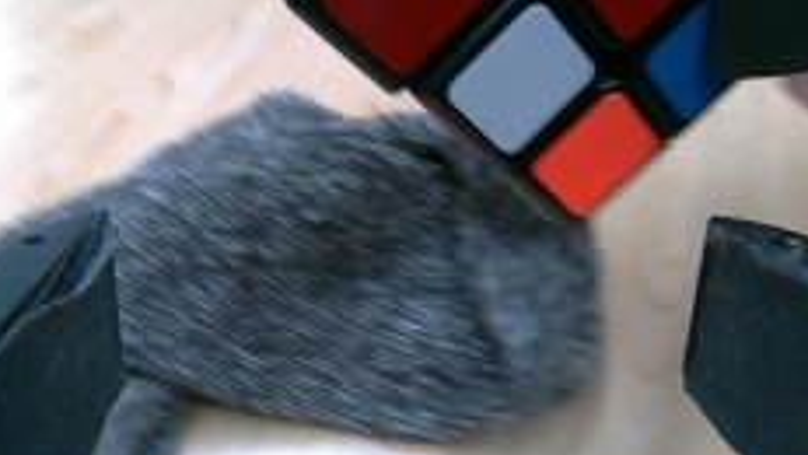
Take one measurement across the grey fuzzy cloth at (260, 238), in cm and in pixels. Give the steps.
Actual span ≈ 8.2 cm
Opposite edges: (237, 114), (295, 420)
Apparent span = √((295 − 237)² + (420 − 114)²) = 311 px
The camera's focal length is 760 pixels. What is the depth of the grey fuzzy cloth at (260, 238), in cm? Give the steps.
Depth = focal length × actual span / apparent span = 760 × 8.2 / 311 = 20.0 cm
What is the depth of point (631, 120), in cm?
9.6
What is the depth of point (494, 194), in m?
0.186
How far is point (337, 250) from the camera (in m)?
0.190
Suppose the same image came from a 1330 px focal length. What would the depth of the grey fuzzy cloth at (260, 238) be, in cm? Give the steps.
Depth = focal length × actual span / apparent span = 1330 × 8.2 / 311 = 35.1 cm
